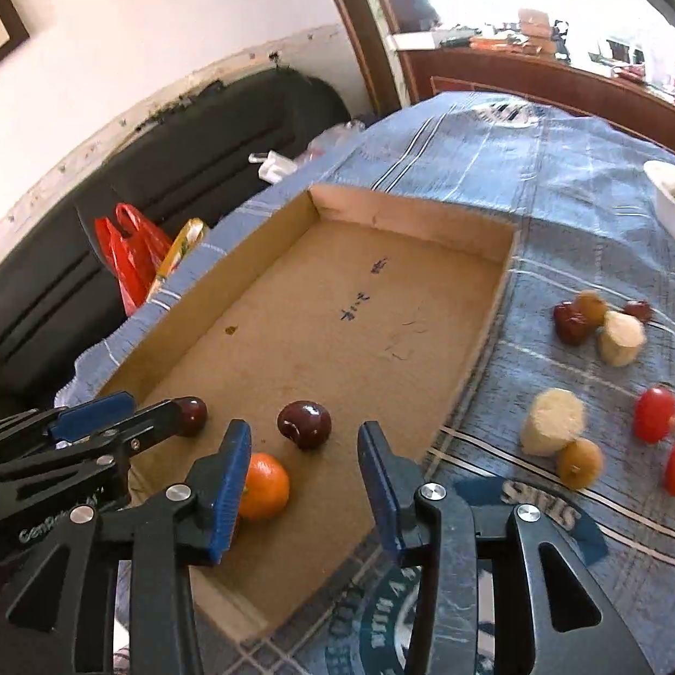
Prompt: What's the brown round fruit at column 305, row 421's width? Tell me briefly.
Response: Maybe 29 mm.

Prompt: How do the brown round fruit at column 305, row 421 and the red bag compare, which is closer to the camera? Tell me briefly.
Response: The brown round fruit, by the look of it.

